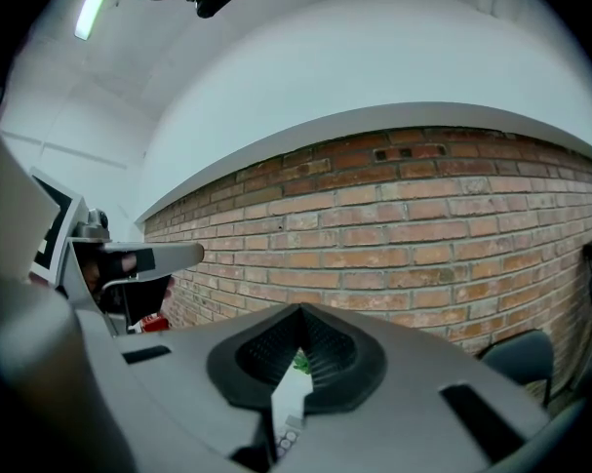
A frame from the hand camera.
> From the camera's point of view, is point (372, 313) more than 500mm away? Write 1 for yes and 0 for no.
0
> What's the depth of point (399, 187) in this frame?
327mm.
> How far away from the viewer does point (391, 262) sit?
330mm.
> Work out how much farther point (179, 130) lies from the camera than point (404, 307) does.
387mm.
